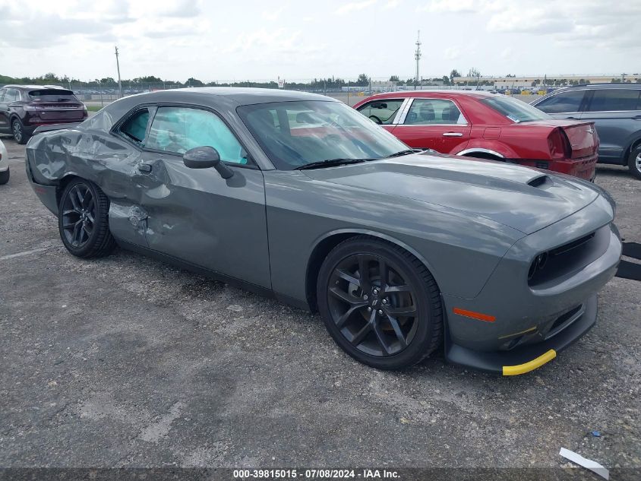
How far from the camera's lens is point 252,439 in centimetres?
239

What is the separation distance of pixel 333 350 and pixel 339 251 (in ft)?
2.23

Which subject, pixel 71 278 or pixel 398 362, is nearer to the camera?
pixel 398 362

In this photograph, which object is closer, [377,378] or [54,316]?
[377,378]

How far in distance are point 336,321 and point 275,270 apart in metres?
0.50

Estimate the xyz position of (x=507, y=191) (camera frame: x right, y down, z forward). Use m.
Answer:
(1.01, -0.26, 2.84)

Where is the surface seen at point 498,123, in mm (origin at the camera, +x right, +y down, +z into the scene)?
(2116, -1390, 6279)

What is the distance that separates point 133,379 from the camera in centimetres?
289

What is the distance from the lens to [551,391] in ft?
9.02

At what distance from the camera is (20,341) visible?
3.31 metres

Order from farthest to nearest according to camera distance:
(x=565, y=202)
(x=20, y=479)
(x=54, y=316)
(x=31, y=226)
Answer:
(x=31, y=226) → (x=54, y=316) → (x=565, y=202) → (x=20, y=479)

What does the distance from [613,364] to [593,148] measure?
4099 mm

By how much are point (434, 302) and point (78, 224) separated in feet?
11.4

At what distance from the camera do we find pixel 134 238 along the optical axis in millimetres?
4136

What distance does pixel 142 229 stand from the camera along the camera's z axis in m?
4.02

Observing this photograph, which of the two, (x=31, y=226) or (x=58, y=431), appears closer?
(x=58, y=431)

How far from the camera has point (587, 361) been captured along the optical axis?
3.04 metres

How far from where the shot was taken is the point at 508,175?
10.4 feet

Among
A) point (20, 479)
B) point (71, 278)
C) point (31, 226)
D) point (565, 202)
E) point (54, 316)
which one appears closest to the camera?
point (20, 479)

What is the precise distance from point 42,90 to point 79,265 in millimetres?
12003

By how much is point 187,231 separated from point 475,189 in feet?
6.35

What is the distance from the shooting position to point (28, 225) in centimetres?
605

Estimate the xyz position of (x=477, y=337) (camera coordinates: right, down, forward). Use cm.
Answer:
(75, 46, 253)
